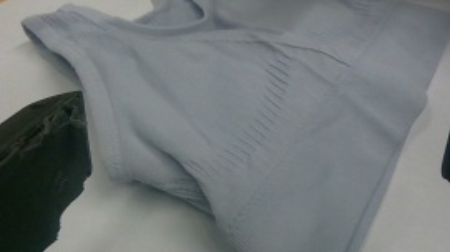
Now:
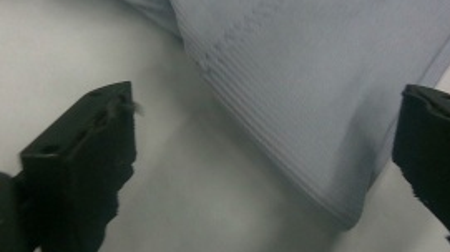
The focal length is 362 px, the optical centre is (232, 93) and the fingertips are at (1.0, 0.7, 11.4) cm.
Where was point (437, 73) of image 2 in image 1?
[370, 217]
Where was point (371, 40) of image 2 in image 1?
[323, 202]
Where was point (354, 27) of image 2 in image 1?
[311, 196]
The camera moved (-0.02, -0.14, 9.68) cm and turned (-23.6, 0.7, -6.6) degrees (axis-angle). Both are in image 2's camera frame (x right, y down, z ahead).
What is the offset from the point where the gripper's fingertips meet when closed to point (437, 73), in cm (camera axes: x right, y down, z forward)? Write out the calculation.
In image 1: (370, 217)
Lens distortion: small
Corrected for the turn = (370, 217) rotated by (23.6, -0.7, 6.6) degrees = (351, 77)
Disparity in x = 351 − 437 = -86 px
Pixels from centre = 351 − 232 = 119 px
Depth = (focal length × move right − pixels from centre × move ahead) ÷ disparity = (362 × (-0.02) − 119 × 9.68) ÷ (-86) = (-7.24 − 1151.92) ÷ (-86) = -1159.16 ÷ (-86) = 13.5 cm
Right of the camera = (x − centre x) × depth ÷ focal length = (437 − 232) × 13.5 ÷ 362 = 7.6 cm
Down from the camera = (y − centre y) × depth ÷ focal length = (73 − 93) × 13.5 ÷ 362 = -0.7 cm
Offset = (right, down, depth) − fingertips = (7.6, -0.7, 13.5) − (1.0, 0.7, 11.4) = (6.6, -1.4, 2.1) cm
Is that point where the fingertips would close? no
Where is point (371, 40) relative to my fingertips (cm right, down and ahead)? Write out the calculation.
In image 1: (323, 202)
Lens distortion: small
Corrected for the turn = (323, 202) rotated by (23.6, -0.7, 6.6) degrees = (311, 59)
Disparity in x = 311 − 371 = -60 px
Pixels from centre = 311 − 232 = 79 px
Depth = (focal length × move right − pixels from centre × move ahead) ÷ disparity = (362 × (-0.02) − 79 × 9.68) ÷ (-60) = (-7.24 − 764.72) ÷ (-60) = -771.96 ÷ (-60) = 12.9 cm
Right of the camera = (x − centre x) × depth ÷ focal length = (371 − 232) × 12.9 ÷ 362 = 5.0 cm
Down from the camera = (y − centre y) × depth ÷ focal length = (40 − 93) × 12.9 ÷ 362 = -1.9 cm
Offset = (right, down, depth) − fingertips = (5.0, -1.9, 12.9) − (1.0, 0.7, 11.4) = (4.0, -2.6, 1.5) cm
Is that point where the fingertips would close? no
